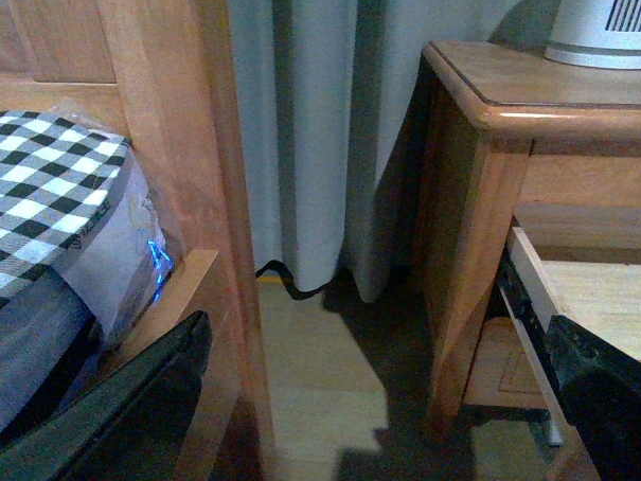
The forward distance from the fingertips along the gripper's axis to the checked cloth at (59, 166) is 5.8 inches.
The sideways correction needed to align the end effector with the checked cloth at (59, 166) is 6.5 inches left.
